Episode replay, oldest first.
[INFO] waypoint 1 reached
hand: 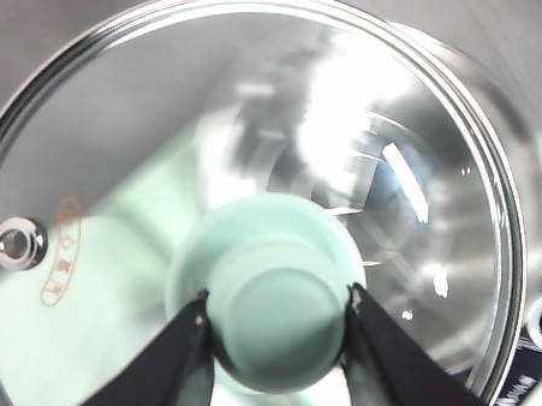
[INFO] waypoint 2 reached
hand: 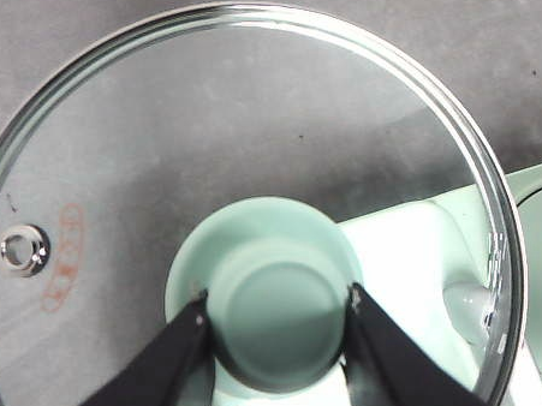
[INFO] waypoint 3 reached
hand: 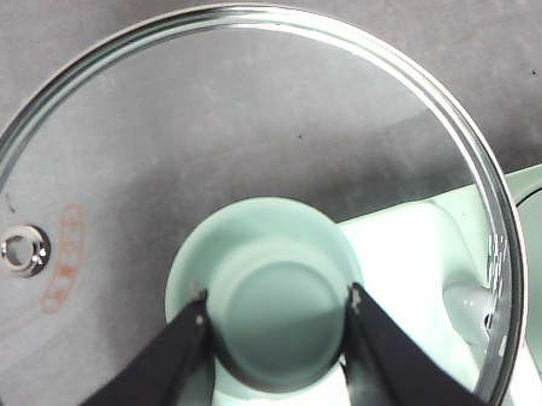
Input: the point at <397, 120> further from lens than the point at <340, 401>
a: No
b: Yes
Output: b
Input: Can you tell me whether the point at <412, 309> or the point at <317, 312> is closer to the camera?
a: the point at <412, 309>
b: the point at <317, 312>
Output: b
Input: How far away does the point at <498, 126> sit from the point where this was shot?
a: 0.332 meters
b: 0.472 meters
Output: b
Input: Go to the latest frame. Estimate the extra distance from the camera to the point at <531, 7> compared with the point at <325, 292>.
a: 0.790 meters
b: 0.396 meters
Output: b
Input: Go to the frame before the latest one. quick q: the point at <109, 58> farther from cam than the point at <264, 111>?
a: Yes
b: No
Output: b
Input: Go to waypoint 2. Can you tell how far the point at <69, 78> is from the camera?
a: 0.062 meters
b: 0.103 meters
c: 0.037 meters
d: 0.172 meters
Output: d
